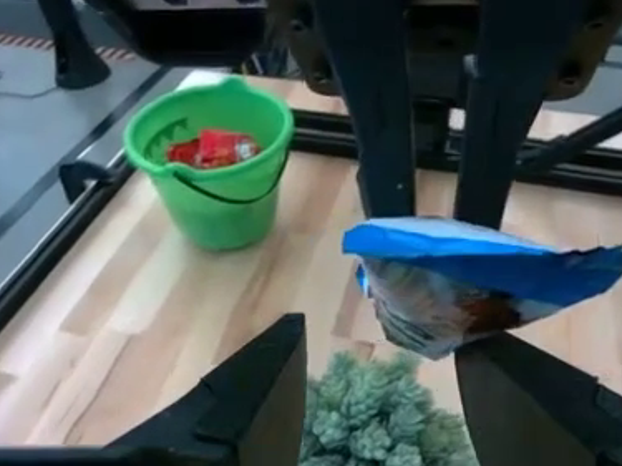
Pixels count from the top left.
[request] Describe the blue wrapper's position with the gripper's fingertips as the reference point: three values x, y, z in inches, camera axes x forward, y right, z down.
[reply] [-1.3, 0.3, -0.5]
